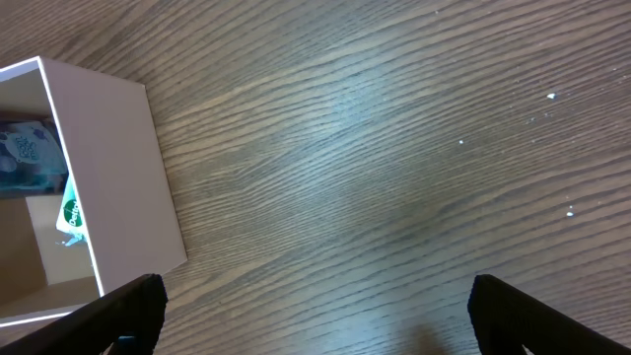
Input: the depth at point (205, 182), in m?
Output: Around 0.319 m.
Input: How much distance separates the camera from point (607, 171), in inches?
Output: Around 9.9 in.
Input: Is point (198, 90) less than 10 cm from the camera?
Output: Nope.
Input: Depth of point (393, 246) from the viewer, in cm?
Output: Around 28.9 cm.
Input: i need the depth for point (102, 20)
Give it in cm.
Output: Around 32.7 cm.
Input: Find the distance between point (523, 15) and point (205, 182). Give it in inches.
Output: Around 12.4 in.
